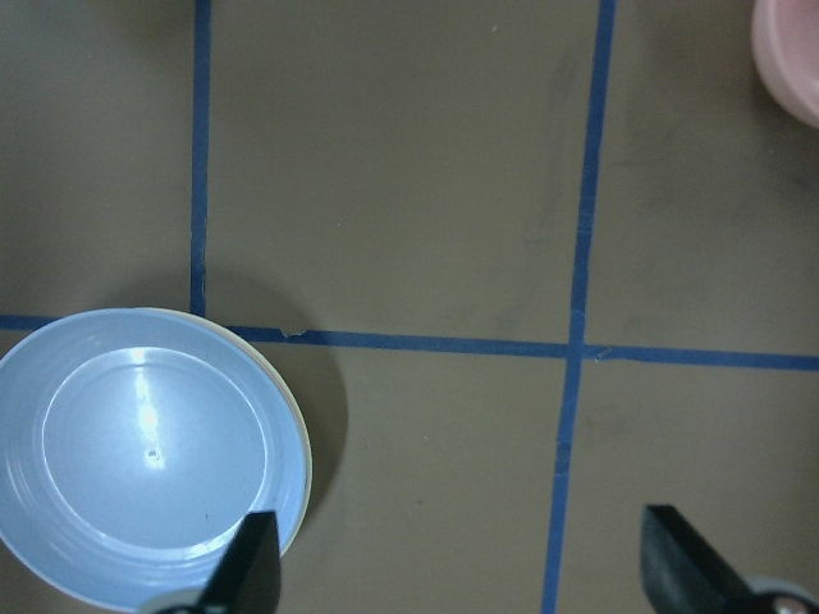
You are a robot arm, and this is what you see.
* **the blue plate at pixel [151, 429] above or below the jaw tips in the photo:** above
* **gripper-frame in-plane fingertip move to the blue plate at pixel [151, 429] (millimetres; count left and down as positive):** (184, 48)
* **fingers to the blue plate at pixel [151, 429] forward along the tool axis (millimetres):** 227
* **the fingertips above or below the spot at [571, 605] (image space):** above
